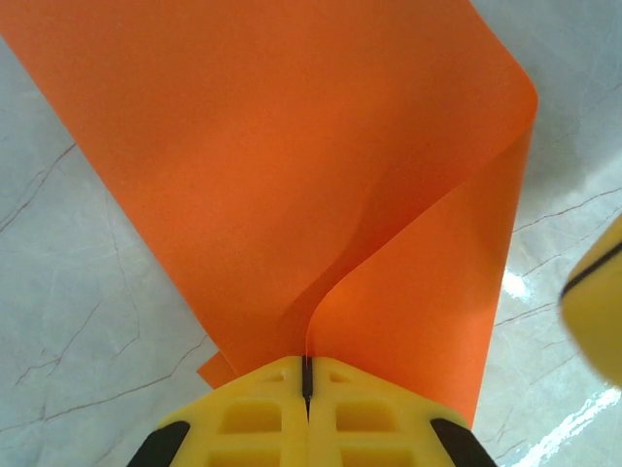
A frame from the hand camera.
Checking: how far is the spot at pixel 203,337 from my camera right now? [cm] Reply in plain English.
I'd estimate 9.2 cm.

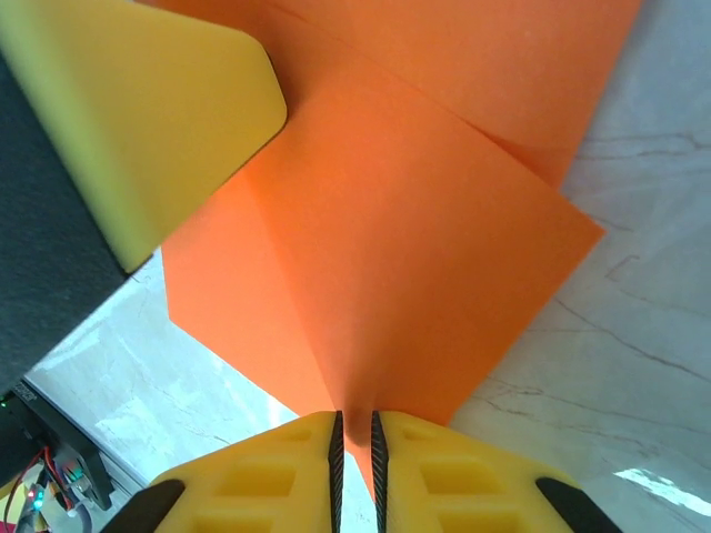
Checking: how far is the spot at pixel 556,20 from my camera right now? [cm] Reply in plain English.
I'd estimate 5.2 cm.

